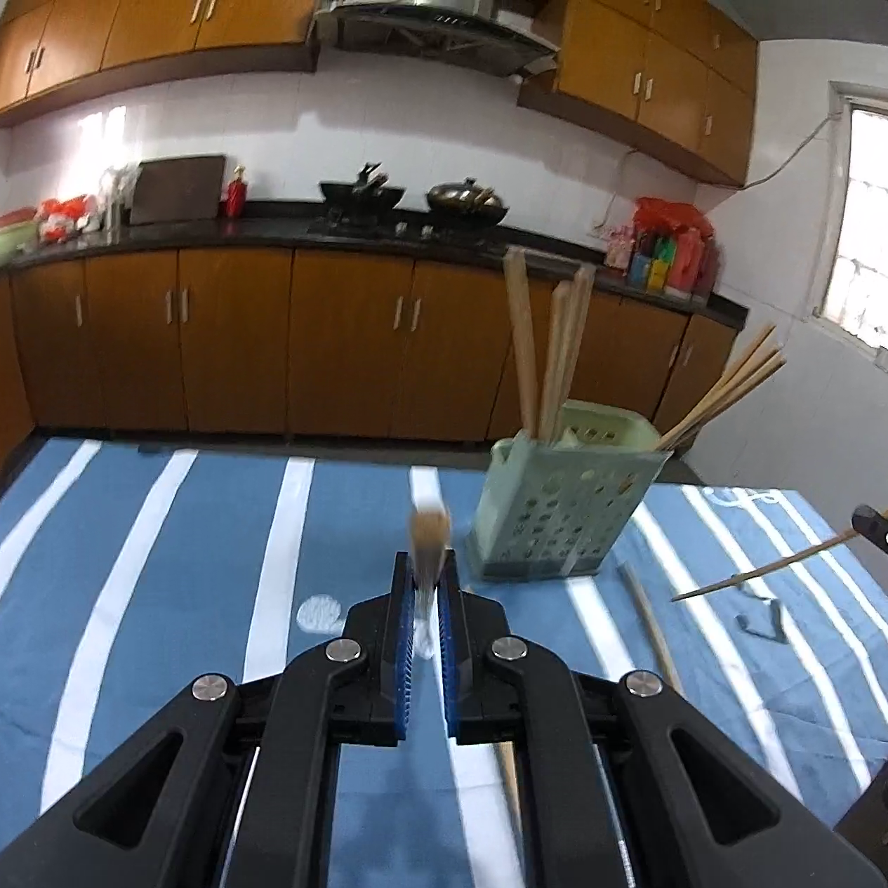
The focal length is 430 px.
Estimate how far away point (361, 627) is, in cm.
8.9
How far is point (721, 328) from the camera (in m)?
1.606
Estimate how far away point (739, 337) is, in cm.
163.3
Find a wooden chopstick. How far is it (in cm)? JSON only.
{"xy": [526, 375], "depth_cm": 24.4}
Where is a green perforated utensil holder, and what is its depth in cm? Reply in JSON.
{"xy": [554, 505], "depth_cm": 32.0}
